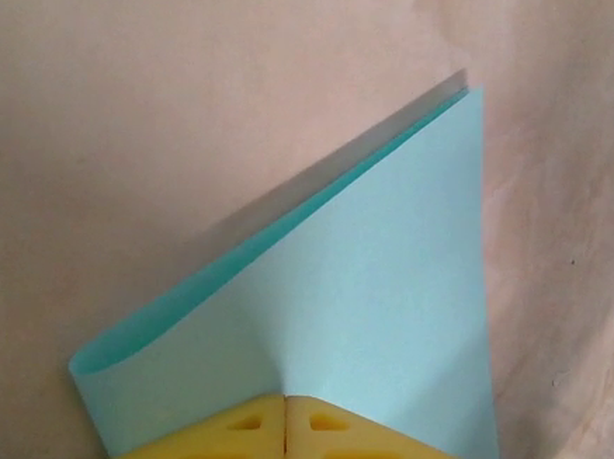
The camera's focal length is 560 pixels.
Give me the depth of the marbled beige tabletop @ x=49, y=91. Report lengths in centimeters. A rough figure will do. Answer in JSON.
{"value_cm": 6}
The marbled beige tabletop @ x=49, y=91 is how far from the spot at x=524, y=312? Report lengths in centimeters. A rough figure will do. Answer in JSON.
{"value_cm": 15}
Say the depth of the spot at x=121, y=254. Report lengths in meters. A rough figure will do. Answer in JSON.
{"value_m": 0.07}
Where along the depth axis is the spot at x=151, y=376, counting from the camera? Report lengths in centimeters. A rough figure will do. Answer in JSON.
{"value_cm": 7}
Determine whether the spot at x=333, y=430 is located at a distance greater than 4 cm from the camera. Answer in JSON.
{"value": true}
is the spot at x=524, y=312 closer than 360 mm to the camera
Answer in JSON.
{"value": true}
